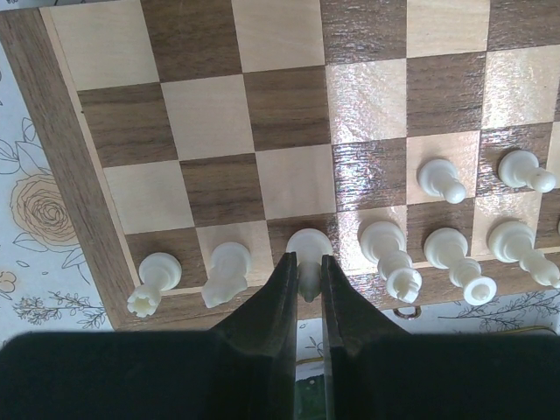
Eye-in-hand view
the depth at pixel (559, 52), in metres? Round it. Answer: Roughly 0.13 m.
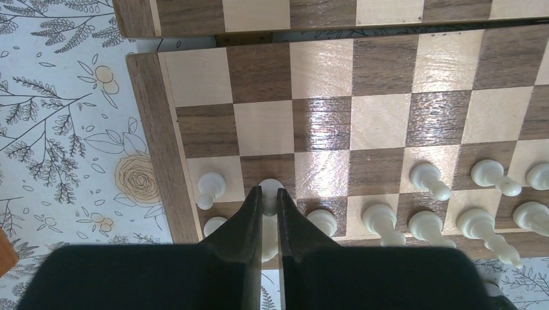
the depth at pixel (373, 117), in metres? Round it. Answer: Roughly 0.15 m.
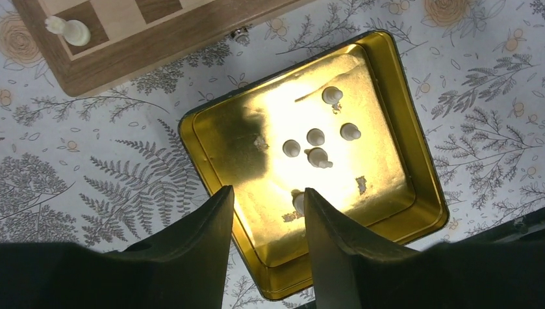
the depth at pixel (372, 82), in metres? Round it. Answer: Roughly 0.25 m.
